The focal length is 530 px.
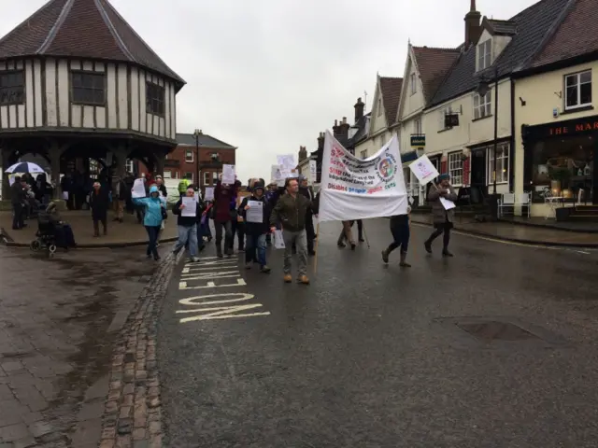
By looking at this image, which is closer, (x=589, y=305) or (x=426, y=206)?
(x=589, y=305)

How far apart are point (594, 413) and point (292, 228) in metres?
5.74

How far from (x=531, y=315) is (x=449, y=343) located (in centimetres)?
169

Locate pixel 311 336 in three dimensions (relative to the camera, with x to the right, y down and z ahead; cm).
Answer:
(14, 121, 573)

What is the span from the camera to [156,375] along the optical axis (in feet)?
15.3

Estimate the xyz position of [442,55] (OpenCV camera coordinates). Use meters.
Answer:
(9.02, -10.60, 33.50)

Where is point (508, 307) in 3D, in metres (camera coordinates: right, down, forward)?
(2.72, 1.09, 6.91)

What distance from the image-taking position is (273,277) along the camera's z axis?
31.3ft

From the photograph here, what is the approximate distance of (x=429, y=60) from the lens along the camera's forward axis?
33.2 metres

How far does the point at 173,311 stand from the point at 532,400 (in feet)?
15.5

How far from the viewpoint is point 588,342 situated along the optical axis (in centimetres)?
539

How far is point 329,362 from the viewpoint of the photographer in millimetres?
4871

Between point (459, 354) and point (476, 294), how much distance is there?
2.91 meters

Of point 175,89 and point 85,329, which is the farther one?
point 175,89

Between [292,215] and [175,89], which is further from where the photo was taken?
[175,89]

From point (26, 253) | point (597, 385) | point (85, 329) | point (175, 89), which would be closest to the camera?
point (597, 385)

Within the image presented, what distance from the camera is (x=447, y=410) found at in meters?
3.80

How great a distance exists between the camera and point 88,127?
21781mm

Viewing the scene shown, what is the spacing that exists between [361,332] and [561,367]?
2001 millimetres

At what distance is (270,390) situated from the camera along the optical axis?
4238mm

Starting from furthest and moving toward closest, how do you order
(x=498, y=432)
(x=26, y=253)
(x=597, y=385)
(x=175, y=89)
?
(x=175, y=89)
(x=26, y=253)
(x=597, y=385)
(x=498, y=432)

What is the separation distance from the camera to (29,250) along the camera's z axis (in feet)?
45.9

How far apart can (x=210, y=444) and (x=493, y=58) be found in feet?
86.3
